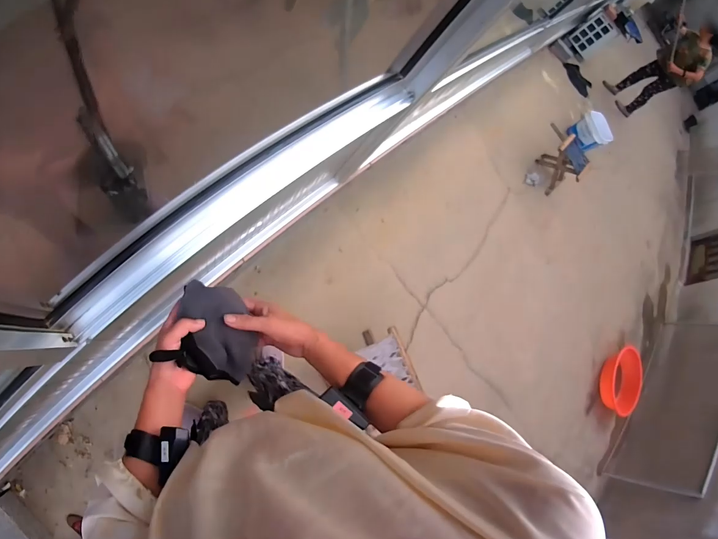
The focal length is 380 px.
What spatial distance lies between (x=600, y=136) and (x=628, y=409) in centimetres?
216.2

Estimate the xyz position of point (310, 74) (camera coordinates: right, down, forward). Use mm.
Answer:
(-197, -786, 1368)

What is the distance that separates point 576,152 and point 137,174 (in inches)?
91.80

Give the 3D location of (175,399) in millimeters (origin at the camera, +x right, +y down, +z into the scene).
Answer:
(-224, 163, 407)

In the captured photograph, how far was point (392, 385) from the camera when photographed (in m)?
0.462

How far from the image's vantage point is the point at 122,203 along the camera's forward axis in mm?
1074

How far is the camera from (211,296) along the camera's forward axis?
1.525 feet

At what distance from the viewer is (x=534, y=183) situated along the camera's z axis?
7.069ft

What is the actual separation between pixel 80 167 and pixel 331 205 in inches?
38.20

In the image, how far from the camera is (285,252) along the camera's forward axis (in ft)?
4.717

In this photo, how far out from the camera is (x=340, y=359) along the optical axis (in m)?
0.496

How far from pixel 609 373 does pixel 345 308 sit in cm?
194.5

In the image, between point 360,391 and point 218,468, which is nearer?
point 218,468

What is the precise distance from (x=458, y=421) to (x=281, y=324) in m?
0.254

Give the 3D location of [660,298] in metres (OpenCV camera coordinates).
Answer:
(3.104, 0.365, 2.948)

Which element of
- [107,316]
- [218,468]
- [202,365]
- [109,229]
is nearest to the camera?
[218,468]

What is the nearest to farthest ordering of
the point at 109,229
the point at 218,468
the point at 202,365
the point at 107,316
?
1. the point at 218,468
2. the point at 202,365
3. the point at 107,316
4. the point at 109,229

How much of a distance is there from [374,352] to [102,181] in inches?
40.89

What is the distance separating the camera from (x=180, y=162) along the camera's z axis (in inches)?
54.08

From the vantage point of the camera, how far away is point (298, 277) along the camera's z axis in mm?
1437

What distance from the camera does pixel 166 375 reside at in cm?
40.7

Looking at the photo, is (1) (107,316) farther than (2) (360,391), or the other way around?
(1) (107,316)

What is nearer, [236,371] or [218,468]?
[218,468]
